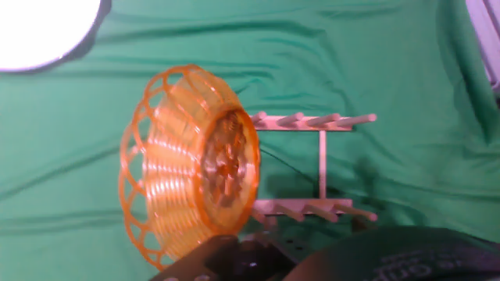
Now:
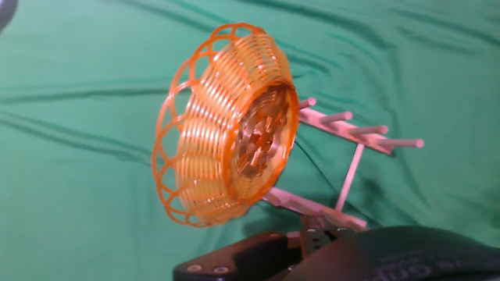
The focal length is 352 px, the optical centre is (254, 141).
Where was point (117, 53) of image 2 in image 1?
[63, 127]
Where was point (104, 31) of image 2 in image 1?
[43, 111]
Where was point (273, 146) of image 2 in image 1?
[241, 167]
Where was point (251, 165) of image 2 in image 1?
[225, 194]
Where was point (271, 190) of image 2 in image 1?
[254, 205]
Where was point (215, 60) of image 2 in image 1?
[156, 116]
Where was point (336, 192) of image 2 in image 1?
[315, 181]
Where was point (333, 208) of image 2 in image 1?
[318, 197]
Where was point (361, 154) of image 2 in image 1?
[325, 140]
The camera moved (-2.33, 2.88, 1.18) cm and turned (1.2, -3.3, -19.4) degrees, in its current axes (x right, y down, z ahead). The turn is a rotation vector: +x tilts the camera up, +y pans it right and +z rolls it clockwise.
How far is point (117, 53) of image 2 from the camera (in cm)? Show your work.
In image 1: (63, 127)
Lens distortion: small
With the camera's turn undone = (63, 127) rotated by (-1.2, 3.3, 19.4) degrees = (102, 77)
Parallax in y = 77 - 53 = 24 px
Pixels from centre = 77 - 141 = -64 px
Depth = (focal length * move down - pixels from centre * move ahead) / parallax = (352 * 2.88 - (-64) * 1.18) / 24 = (1013.76 - (-75.52)) / 24 = 1089.28 / 24 = 45.4 cm
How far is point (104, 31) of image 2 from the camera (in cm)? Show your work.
In image 1: (43, 111)
Lens distortion: small
With the camera's turn undone = (43, 111) rotated by (-1.2, 3.3, 19.4) degrees = (90, 56)
Parallax in y = 56 - 31 = 25 px
Pixels from centre = 56 - 141 = -85 px
Depth = (focal length * move down - pixels from centre * move ahead) / parallax = (352 * 2.88 - (-85) * 1.18) / 25 = (1013.76 - (-100.3)) / 25 = 1114.06 / 25 = 44.6 cm
